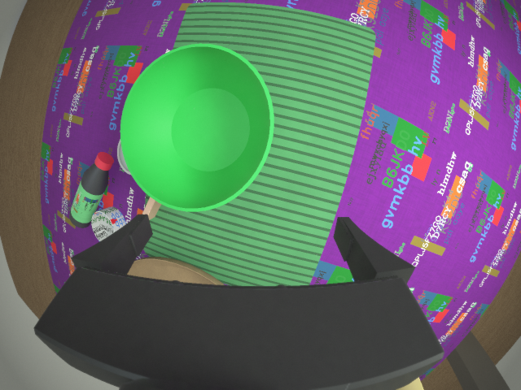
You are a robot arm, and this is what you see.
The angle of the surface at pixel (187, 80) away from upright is 34 degrees.
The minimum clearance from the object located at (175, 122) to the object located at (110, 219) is 128 mm.
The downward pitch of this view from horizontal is 75 degrees.
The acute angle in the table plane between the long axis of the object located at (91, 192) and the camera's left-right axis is 47 degrees.
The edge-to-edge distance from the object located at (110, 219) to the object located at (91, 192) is 8 mm.
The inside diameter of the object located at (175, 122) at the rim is 171 mm.
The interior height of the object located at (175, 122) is 65 mm.
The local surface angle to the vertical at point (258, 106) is 30 degrees.
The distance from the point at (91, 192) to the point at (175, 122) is 180 mm.
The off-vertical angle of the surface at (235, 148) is 90 degrees.
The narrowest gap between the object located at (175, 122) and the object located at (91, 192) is 84 mm.
